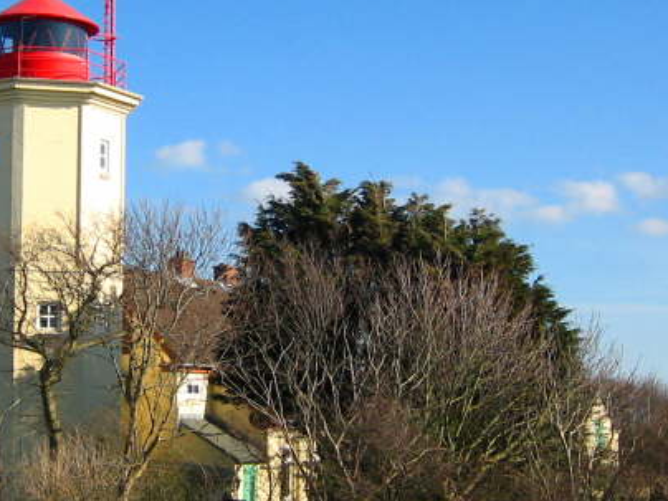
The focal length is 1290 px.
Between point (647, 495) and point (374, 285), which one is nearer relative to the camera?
point (647, 495)

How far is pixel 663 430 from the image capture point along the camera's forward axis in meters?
21.8

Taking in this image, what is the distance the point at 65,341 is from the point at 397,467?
757 cm

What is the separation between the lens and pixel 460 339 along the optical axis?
78.3ft

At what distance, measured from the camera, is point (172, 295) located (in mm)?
24939

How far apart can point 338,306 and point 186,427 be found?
6.69 meters

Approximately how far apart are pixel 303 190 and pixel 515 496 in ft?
39.1

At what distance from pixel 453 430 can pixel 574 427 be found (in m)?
2.81

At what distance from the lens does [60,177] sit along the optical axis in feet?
86.5

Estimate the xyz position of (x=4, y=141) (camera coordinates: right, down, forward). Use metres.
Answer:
(-6.88, -2.28, 26.39)

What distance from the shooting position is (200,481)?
25755 mm

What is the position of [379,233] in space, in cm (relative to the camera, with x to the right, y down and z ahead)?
(100, -36, 2938)

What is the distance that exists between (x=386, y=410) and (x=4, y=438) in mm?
9147

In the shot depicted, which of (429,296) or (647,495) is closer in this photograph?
(647,495)

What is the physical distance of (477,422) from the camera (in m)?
24.2

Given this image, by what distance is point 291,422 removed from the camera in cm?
2493

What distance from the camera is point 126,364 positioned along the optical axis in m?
25.1

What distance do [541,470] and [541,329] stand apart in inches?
312

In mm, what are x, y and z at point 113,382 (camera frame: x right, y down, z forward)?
(-4630, 2784, 26690)

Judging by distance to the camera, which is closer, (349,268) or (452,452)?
(452,452)

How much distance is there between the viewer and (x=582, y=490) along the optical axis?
67.4 feet
